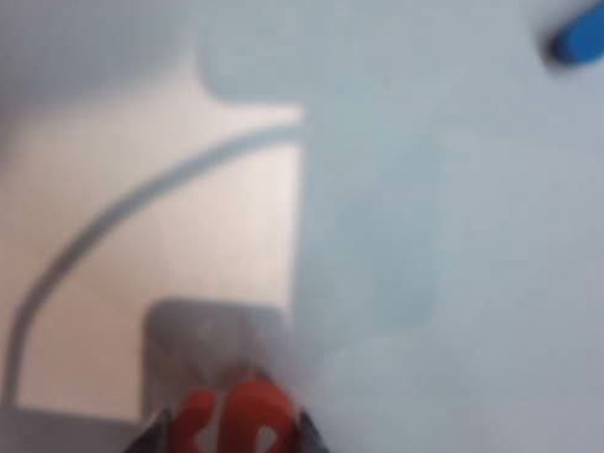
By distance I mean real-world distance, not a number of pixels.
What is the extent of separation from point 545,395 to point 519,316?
1.6 cm

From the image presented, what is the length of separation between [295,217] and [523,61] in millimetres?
48

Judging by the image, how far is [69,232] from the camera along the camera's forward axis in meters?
0.114

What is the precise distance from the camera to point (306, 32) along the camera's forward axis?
98mm

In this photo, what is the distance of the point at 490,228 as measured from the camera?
10.0cm

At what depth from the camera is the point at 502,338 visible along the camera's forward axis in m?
0.103

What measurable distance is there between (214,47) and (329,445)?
81mm

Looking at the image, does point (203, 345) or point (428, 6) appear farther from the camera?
point (203, 345)

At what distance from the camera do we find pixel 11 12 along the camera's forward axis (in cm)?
10.7

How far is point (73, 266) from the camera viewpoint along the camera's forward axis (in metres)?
0.116

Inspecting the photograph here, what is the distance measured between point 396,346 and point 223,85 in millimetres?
60

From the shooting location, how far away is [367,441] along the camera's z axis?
112 mm

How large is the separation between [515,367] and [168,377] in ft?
0.226

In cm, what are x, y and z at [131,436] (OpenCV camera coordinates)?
(-3.7, 4.6, 12.2)

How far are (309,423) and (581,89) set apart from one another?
0.071m

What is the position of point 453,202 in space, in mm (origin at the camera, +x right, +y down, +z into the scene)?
(27, -4, 100)

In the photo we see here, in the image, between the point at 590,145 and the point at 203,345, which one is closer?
the point at 590,145

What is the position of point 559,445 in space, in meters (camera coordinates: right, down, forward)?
(0.048, 0.040, 0.106)

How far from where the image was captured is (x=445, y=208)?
0.329 feet

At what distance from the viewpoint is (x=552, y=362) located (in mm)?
103
